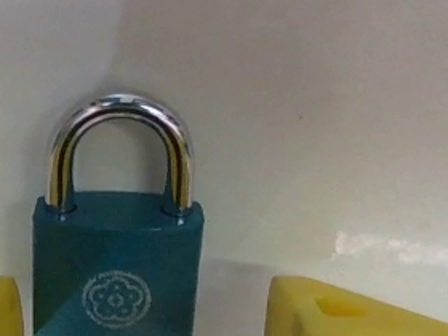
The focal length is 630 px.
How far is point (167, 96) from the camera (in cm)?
9.2
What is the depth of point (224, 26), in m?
0.089
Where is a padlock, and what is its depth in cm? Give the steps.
Position in the image: (117, 253)
Endpoints: (34, 231), (202, 231)
Apparent size = 202 - 34 = 168 px
True size: about 2.4 cm
Depth = focal length * true size / apparent size = 630 * 2.4 / 168 = 9.0 cm
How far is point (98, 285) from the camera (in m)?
0.089
